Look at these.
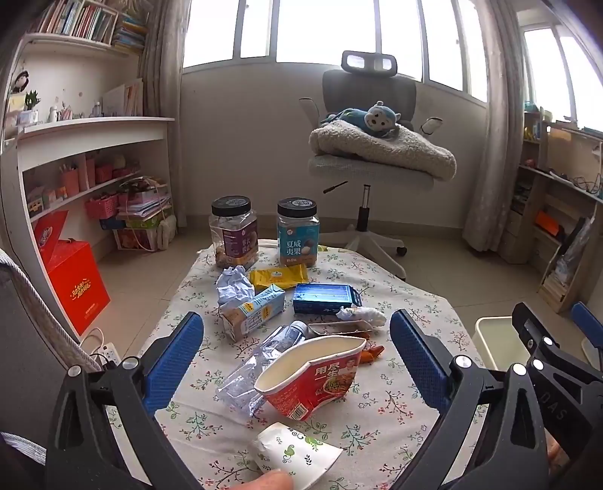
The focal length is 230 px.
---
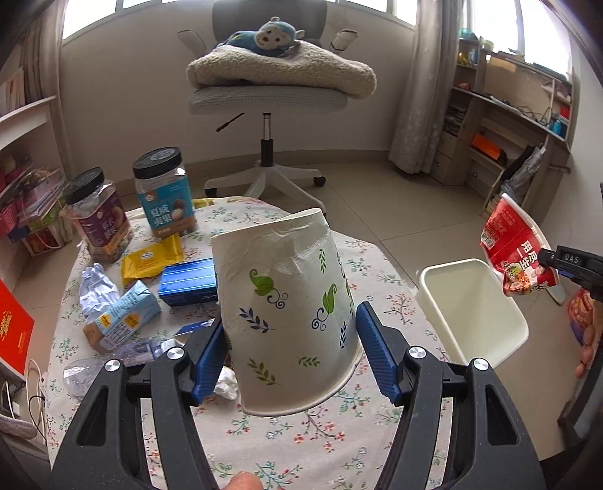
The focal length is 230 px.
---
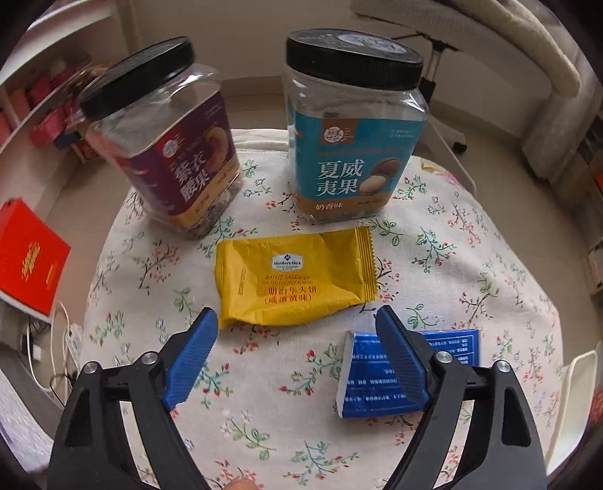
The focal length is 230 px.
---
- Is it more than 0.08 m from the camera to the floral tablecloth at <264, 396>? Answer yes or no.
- yes
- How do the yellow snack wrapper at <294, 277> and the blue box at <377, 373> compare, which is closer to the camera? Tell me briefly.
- The blue box.
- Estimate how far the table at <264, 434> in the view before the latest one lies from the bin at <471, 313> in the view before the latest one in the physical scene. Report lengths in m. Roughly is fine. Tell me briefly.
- Estimated: 0.51 m.
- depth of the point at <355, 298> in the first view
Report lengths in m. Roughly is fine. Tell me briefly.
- I'd say 0.44 m.
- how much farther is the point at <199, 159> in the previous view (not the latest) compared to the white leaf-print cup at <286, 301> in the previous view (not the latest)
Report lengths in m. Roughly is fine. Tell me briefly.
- The point at <199, 159> in the previous view (not the latest) sits 1.05 m further back.
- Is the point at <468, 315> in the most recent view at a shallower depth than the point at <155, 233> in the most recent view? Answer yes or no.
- yes
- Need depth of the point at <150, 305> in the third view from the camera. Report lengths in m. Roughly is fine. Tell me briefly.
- 0.18 m from the camera.
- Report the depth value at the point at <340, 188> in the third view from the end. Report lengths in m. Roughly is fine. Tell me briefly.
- It's 1.38 m away.
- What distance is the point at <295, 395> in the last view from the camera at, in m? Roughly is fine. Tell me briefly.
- Estimated at 0.15 m.
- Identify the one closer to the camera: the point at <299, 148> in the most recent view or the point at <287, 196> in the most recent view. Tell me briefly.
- The closer one is the point at <299, 148> in the most recent view.
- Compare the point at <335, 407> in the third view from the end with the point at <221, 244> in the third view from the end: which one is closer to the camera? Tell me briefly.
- I'd say the point at <335, 407> in the third view from the end.
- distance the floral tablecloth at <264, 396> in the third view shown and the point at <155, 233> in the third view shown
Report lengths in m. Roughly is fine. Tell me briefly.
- Straight line: 0.19 m.
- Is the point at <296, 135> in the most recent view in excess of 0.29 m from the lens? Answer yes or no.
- no
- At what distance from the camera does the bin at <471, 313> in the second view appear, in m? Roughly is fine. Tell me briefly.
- Looks like 0.42 m.
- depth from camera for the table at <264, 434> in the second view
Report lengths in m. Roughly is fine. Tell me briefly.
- It's about 0.19 m away.
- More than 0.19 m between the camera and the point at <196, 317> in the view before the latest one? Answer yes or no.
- yes
